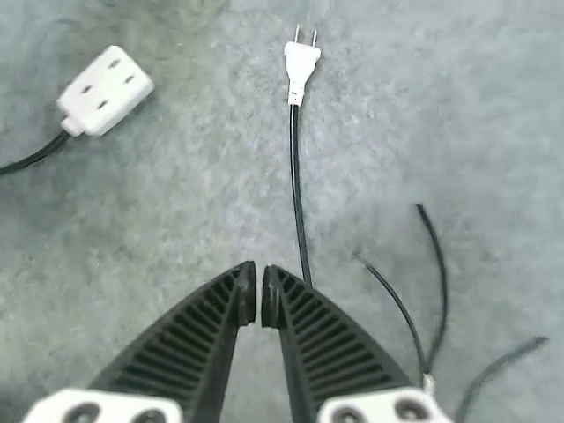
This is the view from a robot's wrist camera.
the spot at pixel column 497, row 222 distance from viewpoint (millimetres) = 308
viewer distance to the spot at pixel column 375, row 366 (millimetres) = 89
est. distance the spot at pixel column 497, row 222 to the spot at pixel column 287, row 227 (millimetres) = 164
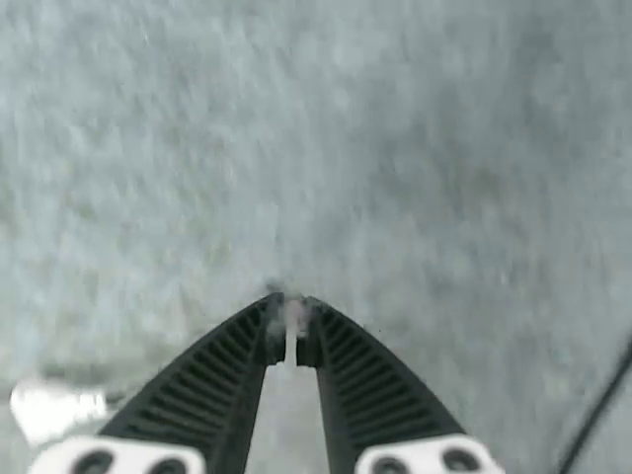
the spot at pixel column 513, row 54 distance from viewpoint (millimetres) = 161
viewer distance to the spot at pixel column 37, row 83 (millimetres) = 161
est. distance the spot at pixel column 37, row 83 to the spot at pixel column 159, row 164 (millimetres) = 50
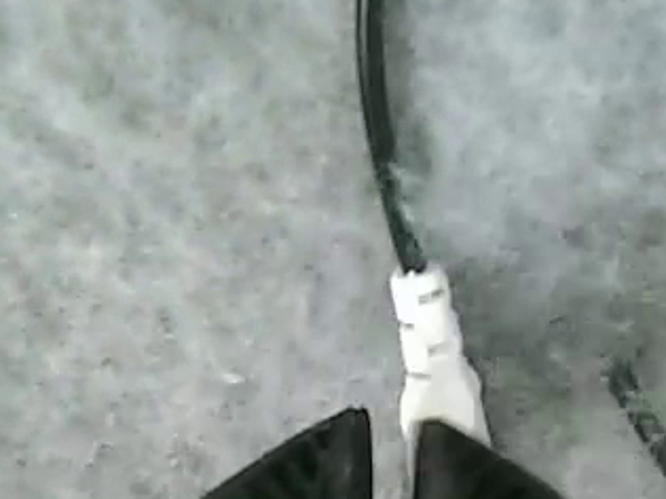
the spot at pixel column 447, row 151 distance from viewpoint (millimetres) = 129
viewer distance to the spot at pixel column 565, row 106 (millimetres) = 123
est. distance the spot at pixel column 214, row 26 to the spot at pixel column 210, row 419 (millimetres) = 64
